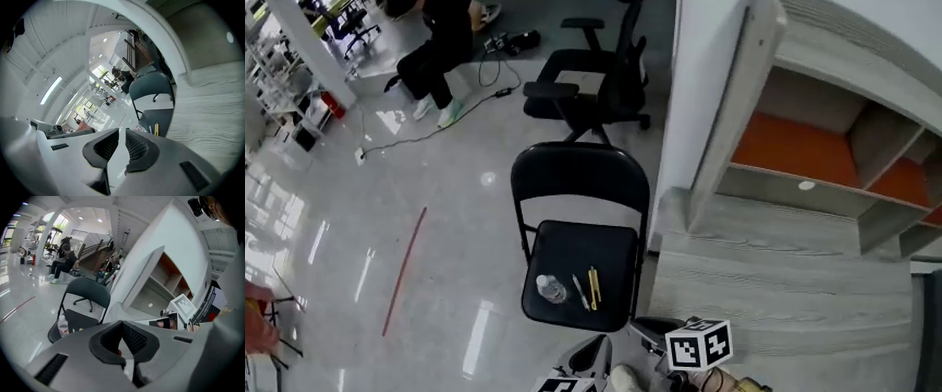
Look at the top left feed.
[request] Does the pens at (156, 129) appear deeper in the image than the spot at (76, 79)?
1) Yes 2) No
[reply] 2
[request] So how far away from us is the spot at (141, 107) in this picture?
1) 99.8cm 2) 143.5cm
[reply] 2
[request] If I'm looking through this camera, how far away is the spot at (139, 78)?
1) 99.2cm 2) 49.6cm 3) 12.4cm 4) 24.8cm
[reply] 2
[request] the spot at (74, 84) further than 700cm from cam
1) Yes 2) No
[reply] 2
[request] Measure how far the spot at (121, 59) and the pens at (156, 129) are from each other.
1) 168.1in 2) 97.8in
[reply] 1
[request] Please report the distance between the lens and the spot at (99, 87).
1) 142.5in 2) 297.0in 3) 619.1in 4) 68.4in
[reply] 1
